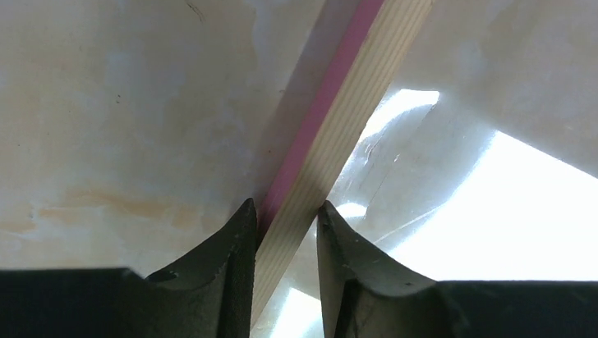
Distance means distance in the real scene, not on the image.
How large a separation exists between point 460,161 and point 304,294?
0.332ft

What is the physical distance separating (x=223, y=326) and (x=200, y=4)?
0.098 metres

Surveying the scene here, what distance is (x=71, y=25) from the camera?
11.1cm

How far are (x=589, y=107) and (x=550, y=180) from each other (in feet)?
0.124

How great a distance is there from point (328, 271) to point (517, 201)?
5.05 inches

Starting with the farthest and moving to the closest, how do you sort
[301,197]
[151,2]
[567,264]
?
[567,264]
[301,197]
[151,2]

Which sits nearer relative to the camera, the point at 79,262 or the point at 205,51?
the point at 205,51

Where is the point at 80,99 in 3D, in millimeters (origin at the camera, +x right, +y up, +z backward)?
(-77, 25, -122)

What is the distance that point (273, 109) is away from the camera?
135mm

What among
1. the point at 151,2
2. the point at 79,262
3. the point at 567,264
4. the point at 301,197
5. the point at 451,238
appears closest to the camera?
the point at 151,2

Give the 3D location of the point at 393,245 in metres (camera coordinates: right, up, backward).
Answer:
(0.047, -0.038, -0.180)

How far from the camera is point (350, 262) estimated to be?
0.083 metres

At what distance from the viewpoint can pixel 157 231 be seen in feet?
0.500

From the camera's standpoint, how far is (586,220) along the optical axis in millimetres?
196

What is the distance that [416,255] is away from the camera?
186 millimetres

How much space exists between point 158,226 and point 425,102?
4.86 inches

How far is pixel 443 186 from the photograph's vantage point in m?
0.168

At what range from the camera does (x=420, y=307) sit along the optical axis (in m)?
0.042

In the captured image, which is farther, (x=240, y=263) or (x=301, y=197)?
(x=301, y=197)

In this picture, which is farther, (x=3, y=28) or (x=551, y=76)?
(x=551, y=76)

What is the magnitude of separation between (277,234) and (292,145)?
36mm

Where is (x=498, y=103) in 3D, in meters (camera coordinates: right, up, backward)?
(0.084, 0.028, -0.151)

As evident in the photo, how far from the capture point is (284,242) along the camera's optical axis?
0.139 meters
